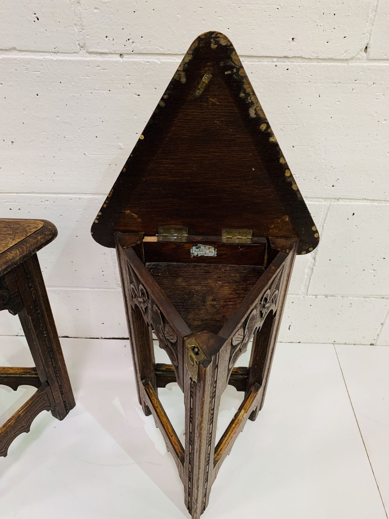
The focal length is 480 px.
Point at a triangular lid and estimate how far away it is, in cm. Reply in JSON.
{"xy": [207, 160], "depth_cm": 64.0}
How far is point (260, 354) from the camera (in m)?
0.792
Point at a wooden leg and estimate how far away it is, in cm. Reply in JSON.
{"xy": [267, 341], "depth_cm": 76.6}
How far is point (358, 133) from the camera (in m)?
0.765
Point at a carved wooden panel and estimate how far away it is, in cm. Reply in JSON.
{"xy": [254, 319], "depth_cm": 61.1}
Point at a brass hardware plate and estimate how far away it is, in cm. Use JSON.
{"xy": [193, 357], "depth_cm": 52.8}
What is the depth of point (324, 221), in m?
0.859
